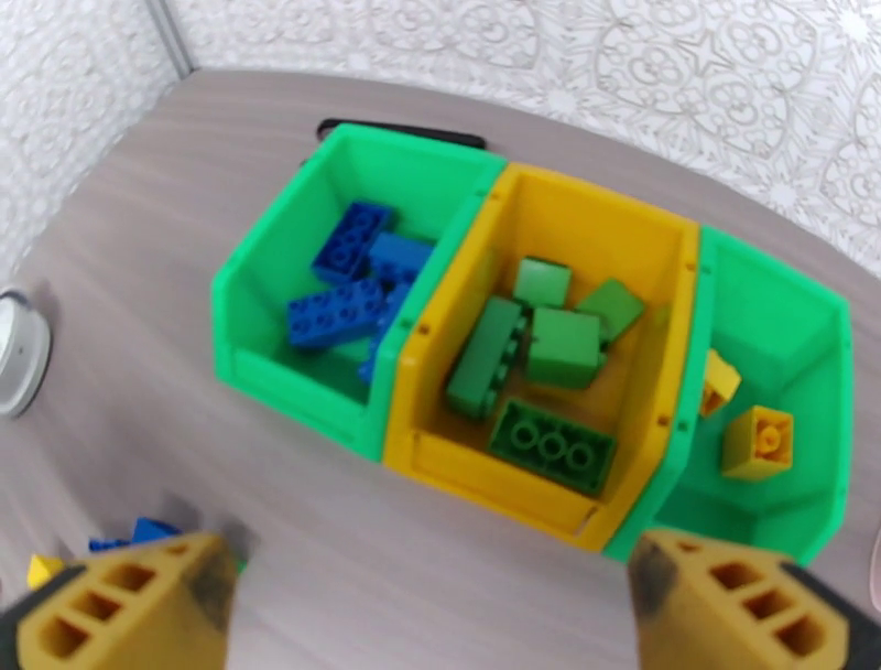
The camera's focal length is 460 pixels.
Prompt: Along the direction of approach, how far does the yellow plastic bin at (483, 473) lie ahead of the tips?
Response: Roughly 3.9 in.

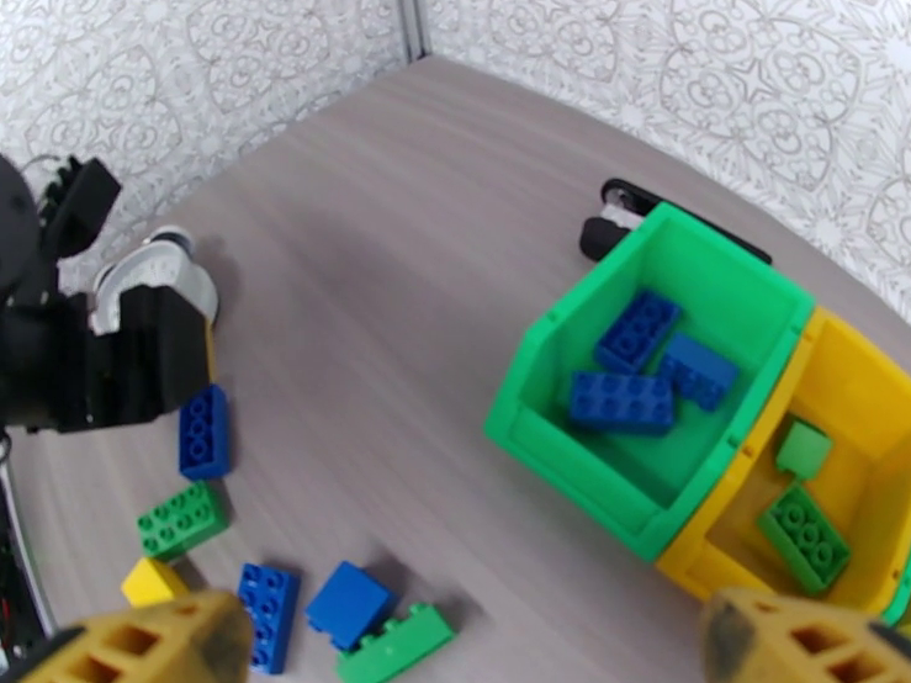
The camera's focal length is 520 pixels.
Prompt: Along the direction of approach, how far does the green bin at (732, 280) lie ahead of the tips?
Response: Roughly 9.1 in.

